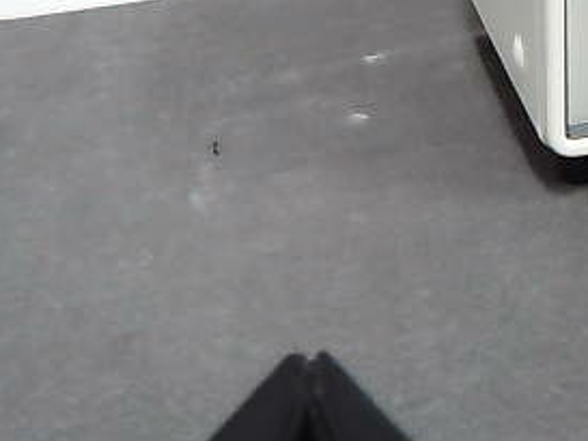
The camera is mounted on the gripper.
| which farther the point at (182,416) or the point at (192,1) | The point at (192,1). |
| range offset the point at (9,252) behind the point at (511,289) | 0.076 m. |
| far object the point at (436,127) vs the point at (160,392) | The point at (436,127). |
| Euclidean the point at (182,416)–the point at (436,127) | 0.223 m. |
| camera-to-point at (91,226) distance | 0.454 m. |
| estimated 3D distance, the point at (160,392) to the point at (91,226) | 0.131 m. |
